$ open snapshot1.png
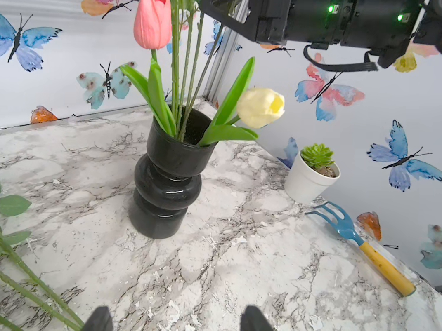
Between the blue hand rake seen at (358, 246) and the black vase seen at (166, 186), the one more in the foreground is the black vase.
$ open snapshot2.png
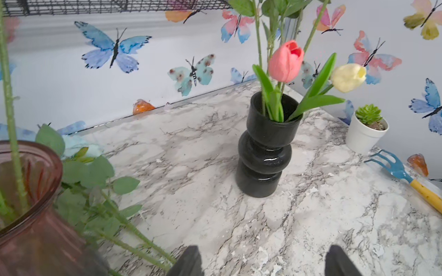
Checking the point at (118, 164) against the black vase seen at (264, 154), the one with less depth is the black vase seen at (264, 154).
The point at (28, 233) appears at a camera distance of 21cm.
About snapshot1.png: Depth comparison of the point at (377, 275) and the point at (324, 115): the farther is the point at (324, 115).
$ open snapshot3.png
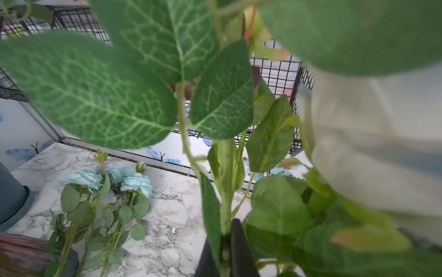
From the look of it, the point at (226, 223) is 8cm from the camera.
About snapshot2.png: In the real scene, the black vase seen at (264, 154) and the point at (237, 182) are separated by 10cm, point to point.
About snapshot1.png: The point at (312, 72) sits 73cm from the camera.
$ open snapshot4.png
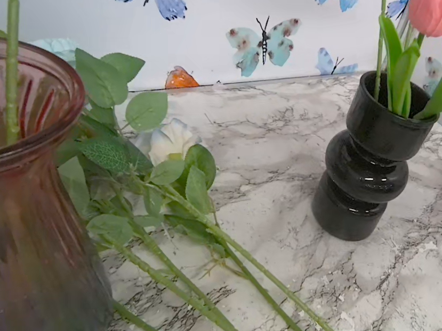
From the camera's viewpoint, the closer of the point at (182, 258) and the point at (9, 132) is the point at (9, 132).
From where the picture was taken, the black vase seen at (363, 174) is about 37cm away.
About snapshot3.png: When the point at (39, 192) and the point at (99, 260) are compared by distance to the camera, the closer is the point at (99, 260).
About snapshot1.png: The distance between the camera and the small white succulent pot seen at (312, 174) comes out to 61cm.
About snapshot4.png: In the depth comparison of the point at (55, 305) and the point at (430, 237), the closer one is the point at (55, 305).
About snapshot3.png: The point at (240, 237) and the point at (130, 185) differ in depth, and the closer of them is the point at (240, 237).
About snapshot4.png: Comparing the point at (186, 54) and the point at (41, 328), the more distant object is the point at (186, 54).
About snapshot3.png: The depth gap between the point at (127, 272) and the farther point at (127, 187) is 6cm.
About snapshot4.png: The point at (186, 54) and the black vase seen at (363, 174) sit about 36cm from each other.
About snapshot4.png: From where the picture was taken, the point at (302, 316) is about 36cm away.
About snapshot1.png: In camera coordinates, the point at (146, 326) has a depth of 34cm.
